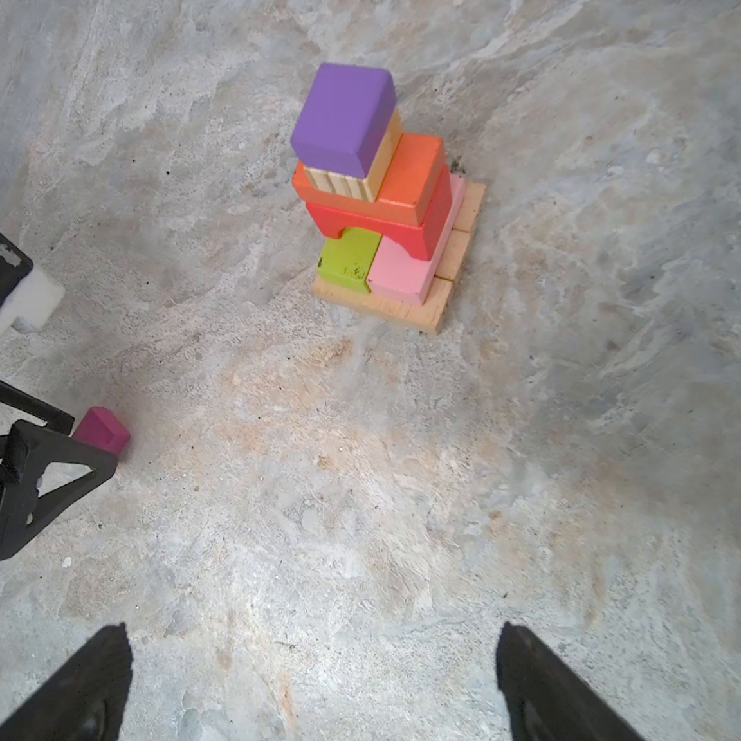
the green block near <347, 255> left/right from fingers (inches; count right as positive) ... +0.9
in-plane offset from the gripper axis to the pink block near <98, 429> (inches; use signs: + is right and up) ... -5.6, -2.3
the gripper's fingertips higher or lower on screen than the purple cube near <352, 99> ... lower
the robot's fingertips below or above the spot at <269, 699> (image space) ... above
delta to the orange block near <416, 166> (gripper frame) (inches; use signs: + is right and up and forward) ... +1.8, +3.5, +5.3
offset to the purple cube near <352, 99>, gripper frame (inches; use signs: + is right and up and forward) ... +0.7, +4.3, +4.9
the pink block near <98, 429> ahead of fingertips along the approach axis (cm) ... 19.5
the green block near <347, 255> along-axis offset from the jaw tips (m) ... 0.177
